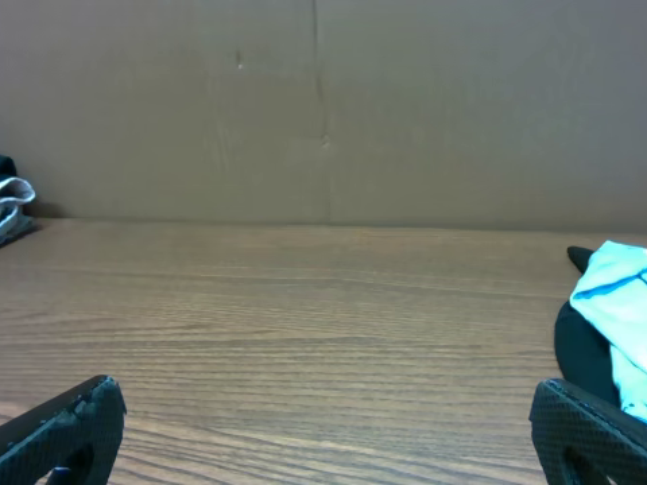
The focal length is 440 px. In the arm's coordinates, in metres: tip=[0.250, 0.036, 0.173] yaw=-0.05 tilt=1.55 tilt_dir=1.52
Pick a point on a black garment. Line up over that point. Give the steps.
Black garment: at (582, 354)
Spot straight below the gripper: below the picture
Error right in the picture: about 0.203 m
Error up in the picture: about 0.211 m
Picture right, in the arm's axes = (cos(yaw), sin(yaw)) = (cos(-0.05), sin(-0.05)) = (0.999, -0.050)
Picture up, in the arm's axes = (-sin(yaw), cos(yaw)) = (0.050, 0.999)
Move = error right * picture right + error up * picture up = 0.203 * (0.999, -0.050) + 0.211 * (0.050, 0.999) = (0.213, 0.201) m
New position = tip + move = (0.250, 0.036) + (0.213, 0.201) = (0.463, 0.237) m
Length of the move = sqrt(0.213^2 + 0.201^2) = 0.293 m
Already lined up (within 0.02 m)? 0.293 >= 0.02, so no
